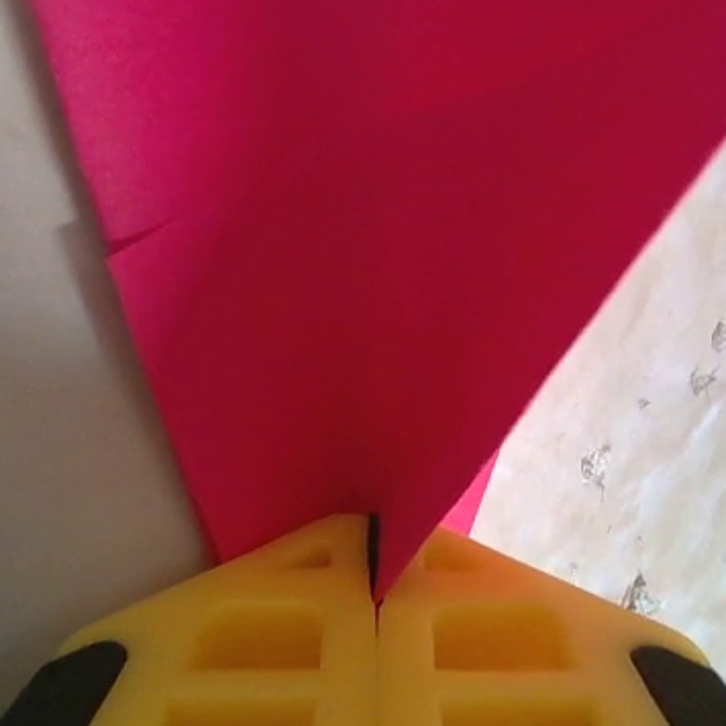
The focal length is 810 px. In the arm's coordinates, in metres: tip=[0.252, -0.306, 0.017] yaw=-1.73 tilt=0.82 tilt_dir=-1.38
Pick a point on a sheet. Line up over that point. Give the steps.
Sheet: pixel (447, 78)
Spot straight below the gripper: (355, 547)
Gap right in the image ≈ 0.010 m
Gap up in the image ≈ 0.055 m
Image right, in the arm's axes = (cos(yaw), sin(yaw)) = (cos(-1.73), sin(-1.73)) = (-0.159, -0.987)
Image up, in the arm's axes = (-sin(yaw), cos(yaw)) = (0.987, -0.159)
Move = gap right × image right + gap up × image up = 0.010 × (-0.159, -0.987) + 0.055 × (0.987, -0.159) = (0.053, -0.019) m
Goal = tip + move = (0.252, -0.306) + (0.053, -0.019) = (0.305, -0.325) m
Length of the move = √(0.053² + (-0.019)²) = 0.056 m
Lined up already (within 0.02 m)? 0.056 ≥ 0.02, so no
